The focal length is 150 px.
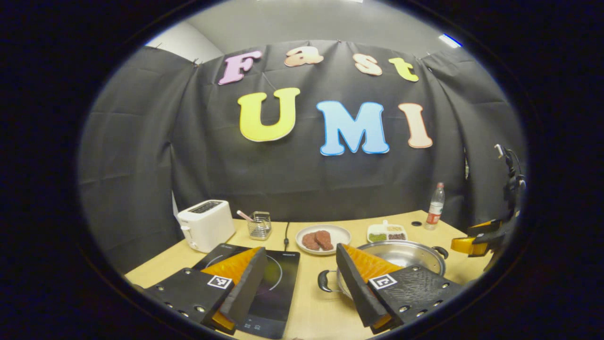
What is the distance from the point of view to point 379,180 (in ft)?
2.486

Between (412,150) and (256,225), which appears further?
(412,150)

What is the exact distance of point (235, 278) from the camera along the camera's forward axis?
0.253 feet

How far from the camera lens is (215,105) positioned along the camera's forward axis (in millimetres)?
766

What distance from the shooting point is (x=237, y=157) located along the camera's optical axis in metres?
0.779

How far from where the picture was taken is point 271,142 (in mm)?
766

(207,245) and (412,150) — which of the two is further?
(412,150)

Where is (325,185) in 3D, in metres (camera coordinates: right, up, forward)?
(0.124, -0.074, 0.778)

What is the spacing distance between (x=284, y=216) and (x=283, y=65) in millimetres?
1073

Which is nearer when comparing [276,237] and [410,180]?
[276,237]

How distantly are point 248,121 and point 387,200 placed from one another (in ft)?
3.100

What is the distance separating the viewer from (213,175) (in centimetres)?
78.9

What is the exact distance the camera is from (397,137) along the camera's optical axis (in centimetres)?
72.2

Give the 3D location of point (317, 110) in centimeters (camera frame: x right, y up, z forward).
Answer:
(8.4, 37.4, 73.7)

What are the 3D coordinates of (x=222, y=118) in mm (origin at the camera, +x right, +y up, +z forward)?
(-481, 374, 767)

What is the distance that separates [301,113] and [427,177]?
2.971 ft

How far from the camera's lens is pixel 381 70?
0.687m

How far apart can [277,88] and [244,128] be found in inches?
13.12

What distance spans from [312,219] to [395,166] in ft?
1.908

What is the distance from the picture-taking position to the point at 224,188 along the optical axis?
795 millimetres

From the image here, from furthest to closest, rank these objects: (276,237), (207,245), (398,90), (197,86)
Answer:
1. (197,86)
2. (398,90)
3. (276,237)
4. (207,245)

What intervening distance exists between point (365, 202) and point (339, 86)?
0.772 metres

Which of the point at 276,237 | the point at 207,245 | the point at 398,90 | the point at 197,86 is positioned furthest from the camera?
the point at 197,86
